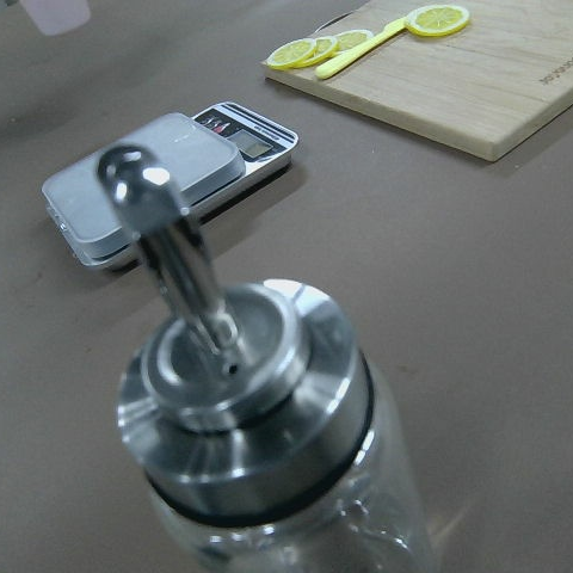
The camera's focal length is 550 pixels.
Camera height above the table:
9.7 inches
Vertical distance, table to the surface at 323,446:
6.2 inches
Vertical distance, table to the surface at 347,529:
5.1 inches
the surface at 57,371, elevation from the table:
0.0 inches
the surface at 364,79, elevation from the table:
0.7 inches
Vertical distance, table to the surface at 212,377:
6.7 inches
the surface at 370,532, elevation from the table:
4.7 inches
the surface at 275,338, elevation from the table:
6.7 inches
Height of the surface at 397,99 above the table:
0.6 inches
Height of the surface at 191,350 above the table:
6.8 inches
